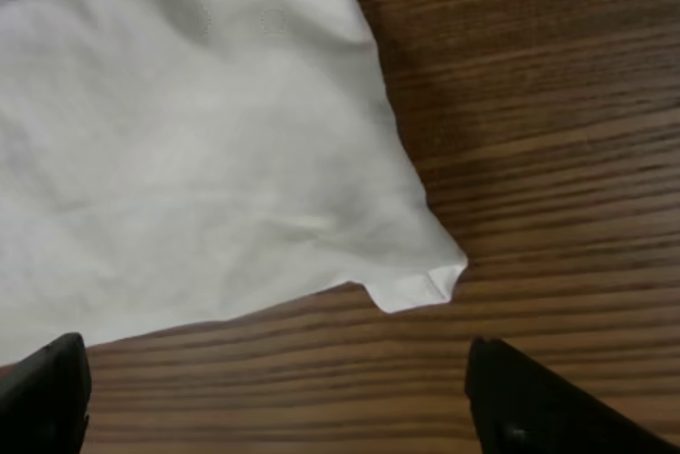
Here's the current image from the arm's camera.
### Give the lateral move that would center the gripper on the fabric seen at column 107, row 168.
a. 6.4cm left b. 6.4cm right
a

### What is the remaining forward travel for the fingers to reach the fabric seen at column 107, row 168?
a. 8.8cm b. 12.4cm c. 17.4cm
a

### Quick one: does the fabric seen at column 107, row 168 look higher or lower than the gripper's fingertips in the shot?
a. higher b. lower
a

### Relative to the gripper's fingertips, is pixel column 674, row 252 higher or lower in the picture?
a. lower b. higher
b

